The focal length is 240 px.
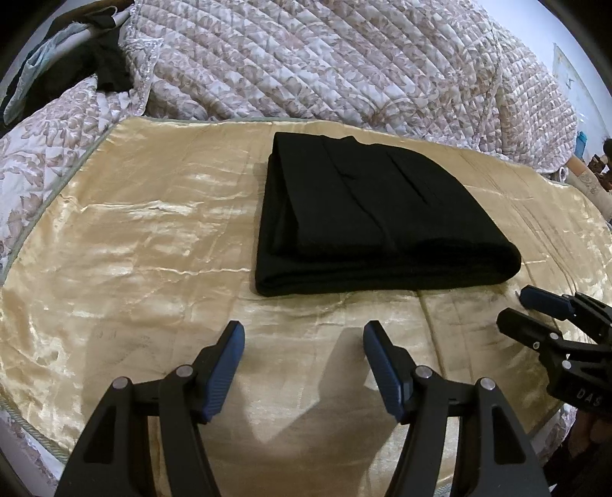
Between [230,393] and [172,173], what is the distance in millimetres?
237

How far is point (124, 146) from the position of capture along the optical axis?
0.252 meters

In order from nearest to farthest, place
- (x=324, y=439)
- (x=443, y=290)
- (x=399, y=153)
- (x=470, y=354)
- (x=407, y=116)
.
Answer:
(x=324, y=439), (x=470, y=354), (x=443, y=290), (x=399, y=153), (x=407, y=116)

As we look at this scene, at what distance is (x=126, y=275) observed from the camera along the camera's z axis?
13.9cm

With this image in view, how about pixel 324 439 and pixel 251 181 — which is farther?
pixel 251 181

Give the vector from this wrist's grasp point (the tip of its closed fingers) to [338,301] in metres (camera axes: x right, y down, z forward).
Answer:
(0.022, -0.011, 0.009)

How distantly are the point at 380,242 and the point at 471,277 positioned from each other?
84 mm

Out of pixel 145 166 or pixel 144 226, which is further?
pixel 145 166

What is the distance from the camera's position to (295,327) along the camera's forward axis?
0.420ft

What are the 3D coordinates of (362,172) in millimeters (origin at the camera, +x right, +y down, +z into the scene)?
(52, -78, 189)

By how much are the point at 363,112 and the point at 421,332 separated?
417 mm

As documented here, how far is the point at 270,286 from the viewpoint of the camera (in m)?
0.138

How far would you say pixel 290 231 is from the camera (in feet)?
0.468

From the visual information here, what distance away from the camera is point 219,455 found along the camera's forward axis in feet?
0.254

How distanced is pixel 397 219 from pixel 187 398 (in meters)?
0.149

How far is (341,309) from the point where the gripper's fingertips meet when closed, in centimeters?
2.5

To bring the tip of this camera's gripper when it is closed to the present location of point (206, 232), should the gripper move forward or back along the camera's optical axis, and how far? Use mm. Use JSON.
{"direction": "forward", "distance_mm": 50}

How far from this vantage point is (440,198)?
17.2cm

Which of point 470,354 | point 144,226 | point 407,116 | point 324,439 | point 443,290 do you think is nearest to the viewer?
point 324,439

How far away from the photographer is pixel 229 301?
0.136 metres

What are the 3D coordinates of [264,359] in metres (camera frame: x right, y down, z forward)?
(-0.019, 0.051, 0.114)

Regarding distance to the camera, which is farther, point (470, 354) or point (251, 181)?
point (251, 181)

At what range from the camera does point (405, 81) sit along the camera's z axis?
32.4cm

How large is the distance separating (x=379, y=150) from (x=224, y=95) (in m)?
0.314

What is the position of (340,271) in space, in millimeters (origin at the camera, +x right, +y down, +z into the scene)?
(23, 5, 138)

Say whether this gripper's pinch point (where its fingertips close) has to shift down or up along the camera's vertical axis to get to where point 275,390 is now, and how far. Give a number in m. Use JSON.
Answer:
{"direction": "down", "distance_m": 0.029}

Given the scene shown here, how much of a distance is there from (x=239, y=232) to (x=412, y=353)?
15.2cm
